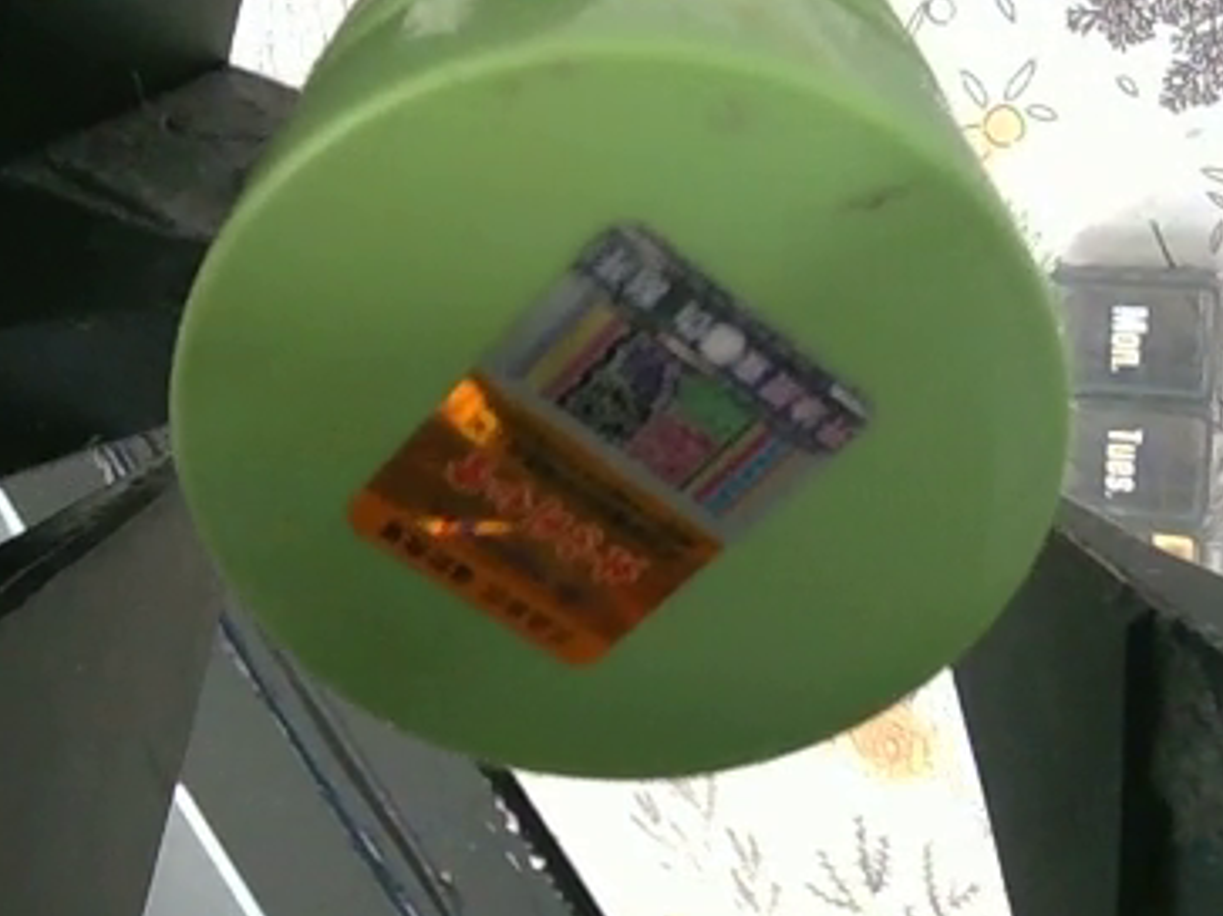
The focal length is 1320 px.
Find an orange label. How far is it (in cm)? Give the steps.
Pixel: (490, 500)
Opposite edges: (405, 445), (652, 610)
Span in the image = sqrt((652 - 405)**2 + (610 - 445)**2) = 297 px
Physical span ~ 1.8 cm
Distance from the camera = focal length * physical span / span in the image = 1320 * 1.8 / 297 = 8.0 cm
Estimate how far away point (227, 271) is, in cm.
6.9
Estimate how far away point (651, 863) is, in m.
0.399
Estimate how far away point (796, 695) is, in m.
0.081
